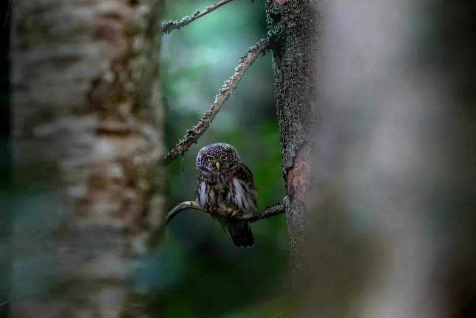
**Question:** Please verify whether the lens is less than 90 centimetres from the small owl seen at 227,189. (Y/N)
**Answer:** N

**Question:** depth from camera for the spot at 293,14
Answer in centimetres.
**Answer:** 76.8 centimetres, roughly.

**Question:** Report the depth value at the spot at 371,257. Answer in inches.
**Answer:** About 19.3 inches from the camera.

